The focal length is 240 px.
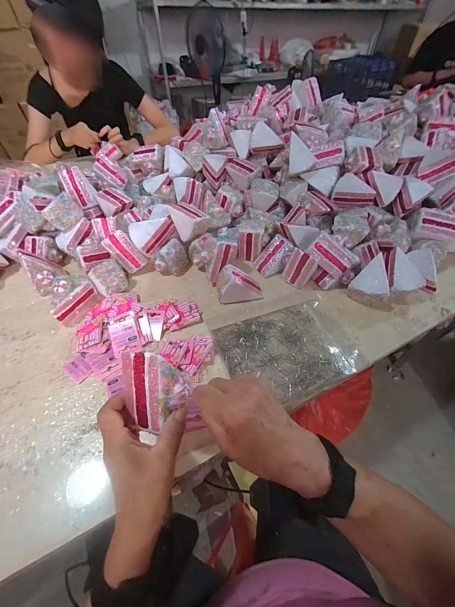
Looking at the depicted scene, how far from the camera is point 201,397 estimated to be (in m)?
0.22

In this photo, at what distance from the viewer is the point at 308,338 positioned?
1.442 ft

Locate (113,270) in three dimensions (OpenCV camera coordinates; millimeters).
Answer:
(-231, -67, 487)

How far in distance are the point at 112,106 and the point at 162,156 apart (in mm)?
683

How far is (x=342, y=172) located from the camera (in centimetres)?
60.9

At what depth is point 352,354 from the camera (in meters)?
0.42

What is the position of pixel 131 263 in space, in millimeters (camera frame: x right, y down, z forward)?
(-213, -90, 531)

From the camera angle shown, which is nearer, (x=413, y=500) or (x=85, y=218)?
(x=413, y=500)

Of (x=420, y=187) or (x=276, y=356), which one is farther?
(x=420, y=187)

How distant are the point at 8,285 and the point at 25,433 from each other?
0.36m

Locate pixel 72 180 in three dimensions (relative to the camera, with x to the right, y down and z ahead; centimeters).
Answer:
(-37.6, -29.7, 57.9)

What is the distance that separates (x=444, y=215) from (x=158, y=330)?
28.15 inches

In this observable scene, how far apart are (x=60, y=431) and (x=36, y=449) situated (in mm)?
32

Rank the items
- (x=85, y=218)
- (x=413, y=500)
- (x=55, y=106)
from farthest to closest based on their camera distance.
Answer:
(x=55, y=106)
(x=85, y=218)
(x=413, y=500)

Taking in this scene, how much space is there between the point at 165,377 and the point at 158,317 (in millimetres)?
231

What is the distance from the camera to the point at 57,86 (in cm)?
102.0

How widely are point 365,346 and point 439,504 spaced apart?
1.27 metres

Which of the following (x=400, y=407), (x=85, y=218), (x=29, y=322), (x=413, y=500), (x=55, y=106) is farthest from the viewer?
(x=400, y=407)

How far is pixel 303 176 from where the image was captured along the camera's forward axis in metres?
0.63

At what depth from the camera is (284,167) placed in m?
0.66

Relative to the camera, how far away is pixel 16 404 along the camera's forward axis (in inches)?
14.65

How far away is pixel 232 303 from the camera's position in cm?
49.6

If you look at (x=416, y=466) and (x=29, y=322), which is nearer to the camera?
(x=29, y=322)
